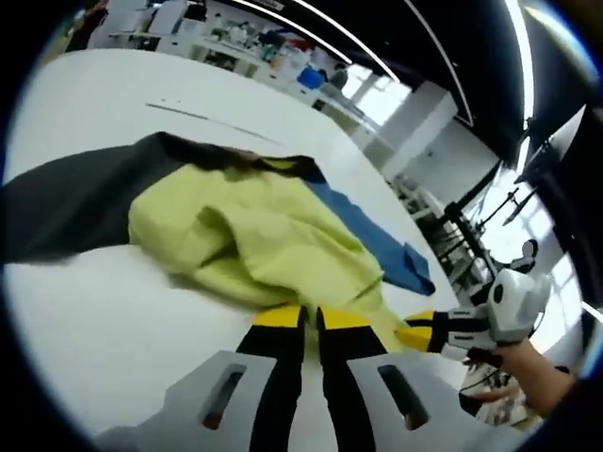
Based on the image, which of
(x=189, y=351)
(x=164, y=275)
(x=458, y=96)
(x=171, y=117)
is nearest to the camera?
(x=189, y=351)

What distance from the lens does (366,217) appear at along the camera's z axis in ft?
1.179

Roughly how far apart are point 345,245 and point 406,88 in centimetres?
526.5

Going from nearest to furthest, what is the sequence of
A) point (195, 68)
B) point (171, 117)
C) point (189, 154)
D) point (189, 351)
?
point (189, 351) < point (189, 154) < point (171, 117) < point (195, 68)

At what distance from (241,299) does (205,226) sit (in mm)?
61

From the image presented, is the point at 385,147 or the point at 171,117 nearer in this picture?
the point at 171,117

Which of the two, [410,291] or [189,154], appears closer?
[189,154]

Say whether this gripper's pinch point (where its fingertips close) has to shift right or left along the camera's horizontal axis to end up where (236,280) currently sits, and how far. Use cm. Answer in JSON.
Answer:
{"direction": "left", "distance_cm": 5.0}

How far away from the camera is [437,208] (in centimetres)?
167.7

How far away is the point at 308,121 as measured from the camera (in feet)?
2.105

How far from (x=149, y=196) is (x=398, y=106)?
4888 mm

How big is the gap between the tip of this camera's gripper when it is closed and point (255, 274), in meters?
0.039

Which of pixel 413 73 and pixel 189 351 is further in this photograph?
pixel 413 73

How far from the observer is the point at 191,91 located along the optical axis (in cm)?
32.2

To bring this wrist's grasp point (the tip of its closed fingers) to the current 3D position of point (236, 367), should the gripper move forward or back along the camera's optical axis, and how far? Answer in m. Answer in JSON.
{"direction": "back", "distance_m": 0.070}

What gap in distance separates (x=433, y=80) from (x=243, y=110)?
4.460 metres

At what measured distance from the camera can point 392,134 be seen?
139.82 inches

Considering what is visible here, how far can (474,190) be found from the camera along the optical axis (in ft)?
1.886

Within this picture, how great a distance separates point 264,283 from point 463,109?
4800 mm

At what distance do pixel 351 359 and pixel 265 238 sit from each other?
0.106m

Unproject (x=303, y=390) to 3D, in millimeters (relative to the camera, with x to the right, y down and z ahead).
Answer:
(-5, 126, 111)

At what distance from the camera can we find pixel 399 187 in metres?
2.965

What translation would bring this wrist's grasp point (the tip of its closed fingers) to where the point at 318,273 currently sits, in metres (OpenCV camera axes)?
(0.010, -0.007, 0.040)

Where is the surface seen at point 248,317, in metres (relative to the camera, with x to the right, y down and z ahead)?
(-0.046, 0.071, 0.132)

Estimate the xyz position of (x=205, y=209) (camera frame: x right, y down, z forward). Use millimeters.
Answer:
(-72, -9, 125)

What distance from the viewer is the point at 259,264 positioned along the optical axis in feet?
0.454

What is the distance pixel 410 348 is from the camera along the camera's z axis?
197 millimetres
